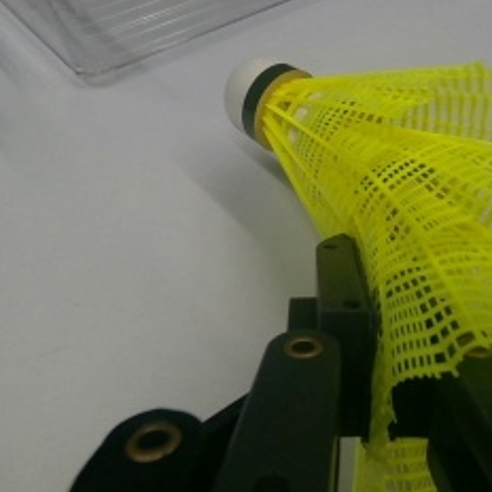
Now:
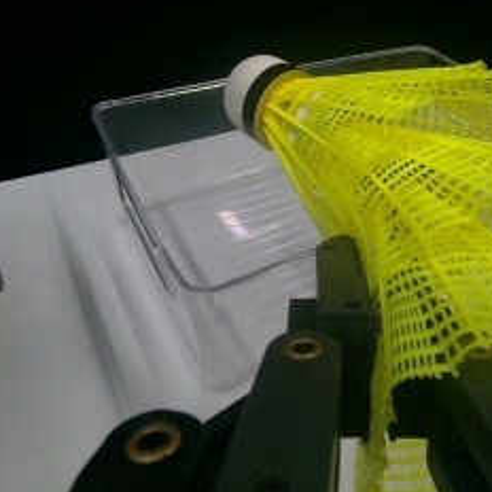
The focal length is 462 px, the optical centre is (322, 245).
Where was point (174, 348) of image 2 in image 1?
[38, 59]
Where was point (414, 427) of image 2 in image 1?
on the gripper
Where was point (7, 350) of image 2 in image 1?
out of view
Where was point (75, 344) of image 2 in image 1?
out of view
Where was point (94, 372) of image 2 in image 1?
out of view
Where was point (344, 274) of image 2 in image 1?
on the gripper
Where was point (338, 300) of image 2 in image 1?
on the gripper
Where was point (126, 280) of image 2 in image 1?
out of view
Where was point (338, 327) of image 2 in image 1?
on the gripper
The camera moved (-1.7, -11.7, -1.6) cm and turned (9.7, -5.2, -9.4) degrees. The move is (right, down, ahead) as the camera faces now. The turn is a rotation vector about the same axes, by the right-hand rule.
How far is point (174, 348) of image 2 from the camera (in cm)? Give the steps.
In image 1: (38, 59)
Lens distortion: small
Without the rotation = (38, 59) rotated by (-9.7, 5.2, 9.4) degrees = (131, 115)
Shift in y = 115 − 348 = -233 px
Pixels from centre = 115 − 245 = -130 px
Depth = (focal length × move down − pixels from centre × move ahead) / shift = (462 × (-11.7) − (-130) × (-1.6)) / (-233) = (-5405.4 − 208) / (-233) = -5613.4 / (-233) = 24.1 cm
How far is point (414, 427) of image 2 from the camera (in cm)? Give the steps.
In image 1: it moves with the camera, so can't triangulate
Estimated depth ≈ 7.5 cm
